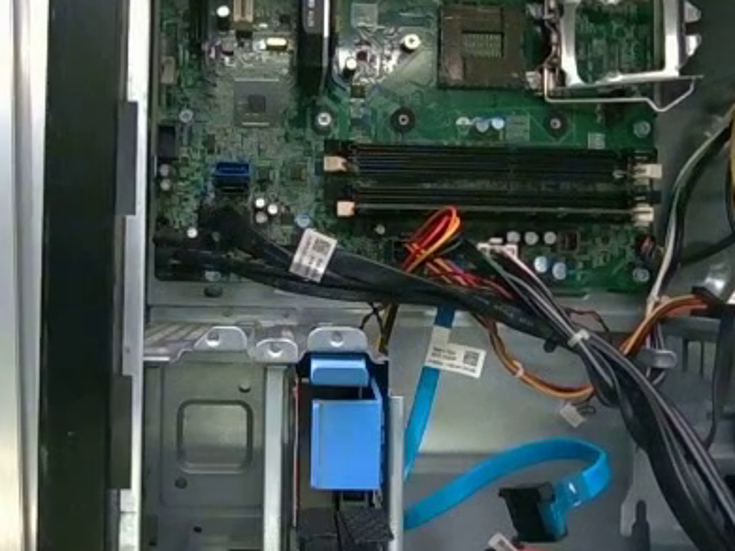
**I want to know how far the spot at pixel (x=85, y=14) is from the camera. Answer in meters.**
Looks like 0.194 m.

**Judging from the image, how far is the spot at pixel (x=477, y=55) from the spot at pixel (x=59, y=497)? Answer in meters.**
approx 0.277 m

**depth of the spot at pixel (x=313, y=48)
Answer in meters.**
Close to 0.292 m.

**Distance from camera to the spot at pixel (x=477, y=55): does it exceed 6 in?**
Yes.

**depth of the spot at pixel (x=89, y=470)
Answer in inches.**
Approximately 7.7 in.

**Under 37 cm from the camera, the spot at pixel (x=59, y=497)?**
Yes.

